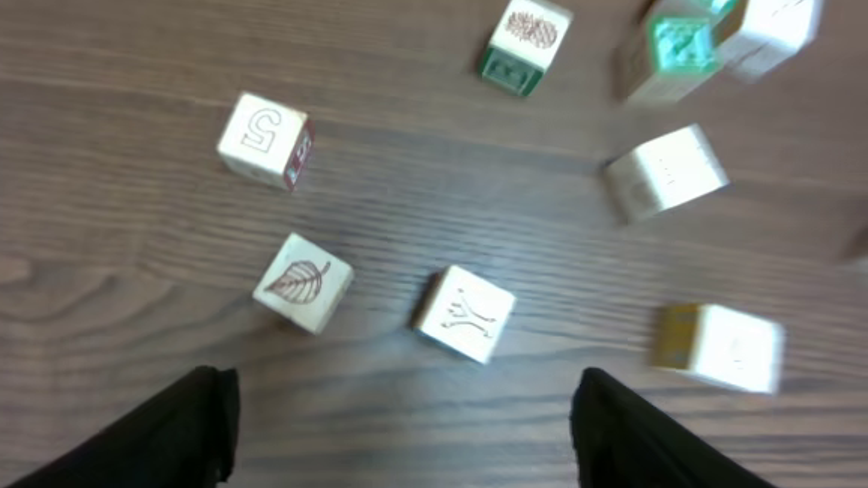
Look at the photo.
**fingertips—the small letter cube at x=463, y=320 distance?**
about 10.4 cm

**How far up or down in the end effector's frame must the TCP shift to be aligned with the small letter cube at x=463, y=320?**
down 4.8 cm

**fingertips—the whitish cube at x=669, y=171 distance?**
about 18.0 cm

